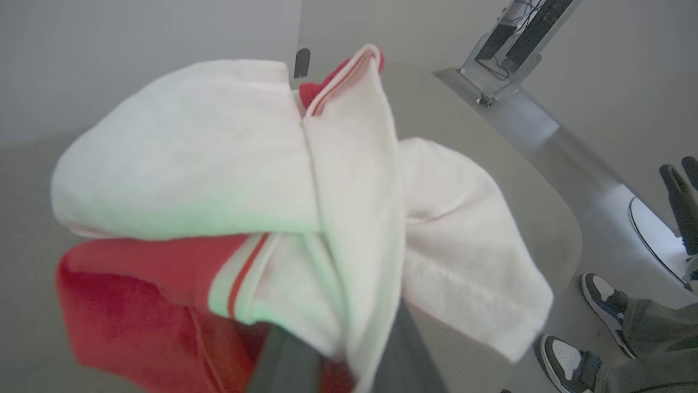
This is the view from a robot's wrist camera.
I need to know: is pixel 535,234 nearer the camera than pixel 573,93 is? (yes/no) yes
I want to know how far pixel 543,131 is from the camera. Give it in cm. 125
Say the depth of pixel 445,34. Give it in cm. 94
